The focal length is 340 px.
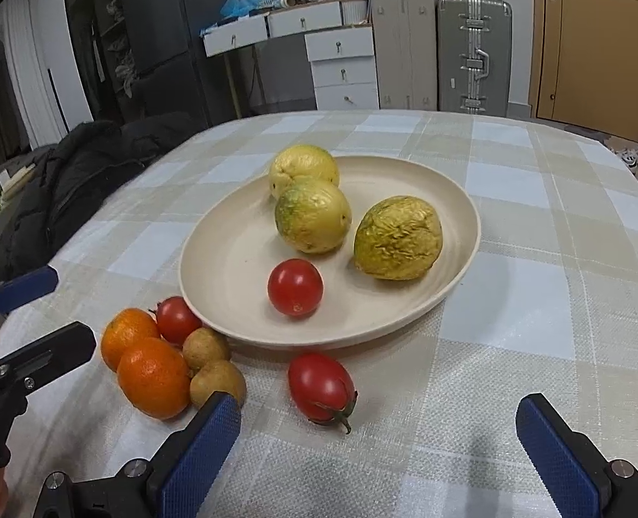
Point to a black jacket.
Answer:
(73,173)

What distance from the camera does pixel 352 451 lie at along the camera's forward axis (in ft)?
0.41

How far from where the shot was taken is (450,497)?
3.90 inches

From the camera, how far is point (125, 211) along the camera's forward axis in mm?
382

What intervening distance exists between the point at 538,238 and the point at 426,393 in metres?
0.15

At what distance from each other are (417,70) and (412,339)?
1640 millimetres

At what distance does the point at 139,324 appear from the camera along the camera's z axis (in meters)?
0.17

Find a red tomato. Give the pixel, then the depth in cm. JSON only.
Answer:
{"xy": [296, 287], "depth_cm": 17.1}

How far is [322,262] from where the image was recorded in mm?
217

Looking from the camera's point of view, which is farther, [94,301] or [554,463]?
[94,301]

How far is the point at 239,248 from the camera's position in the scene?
9.79 inches

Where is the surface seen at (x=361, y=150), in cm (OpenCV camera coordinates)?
(4.4, -12.3, 36.3)

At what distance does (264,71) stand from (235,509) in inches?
96.46

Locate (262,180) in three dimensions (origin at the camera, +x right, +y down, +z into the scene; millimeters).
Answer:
(-50, -68, 283)

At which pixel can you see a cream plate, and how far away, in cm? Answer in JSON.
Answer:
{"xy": [221, 266], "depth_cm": 23.4}

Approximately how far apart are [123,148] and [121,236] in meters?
0.57

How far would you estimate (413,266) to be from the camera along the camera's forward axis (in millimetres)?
167

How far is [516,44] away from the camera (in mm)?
1449

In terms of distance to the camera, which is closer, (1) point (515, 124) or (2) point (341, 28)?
(1) point (515, 124)

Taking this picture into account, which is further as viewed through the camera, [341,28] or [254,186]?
[341,28]
